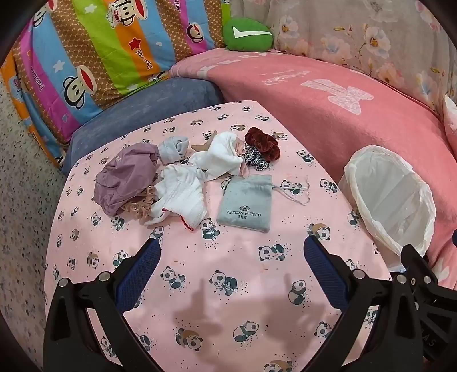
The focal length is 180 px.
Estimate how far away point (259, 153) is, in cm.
29.8
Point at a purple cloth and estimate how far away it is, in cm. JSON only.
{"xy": [130, 171], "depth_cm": 22.5}
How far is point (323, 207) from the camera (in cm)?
24.7
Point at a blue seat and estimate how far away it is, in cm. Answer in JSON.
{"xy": [172, 97], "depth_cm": 63.6}
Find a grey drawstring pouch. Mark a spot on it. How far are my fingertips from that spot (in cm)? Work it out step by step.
Where the fingertips would meet: at (232, 233), depth ~ 13.1 cm
Grey drawstring pouch: at (245, 205), depth ~ 25.5 cm
Forward = object depth - fingertip depth = 25.5 - 13.1 = 12.4 cm
Right of the fingertips ~ 1.9 cm
Down from the fingertips ~ -0.8 cm
Total distance = sqrt(forward**2 + right**2 + down**2) = sqrt(12.4**2 + 1.9**2 + (-0.8)**2) = 12.6 cm
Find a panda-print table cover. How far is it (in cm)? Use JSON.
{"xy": [229, 298], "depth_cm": 18.3}
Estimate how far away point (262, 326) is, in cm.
15.7
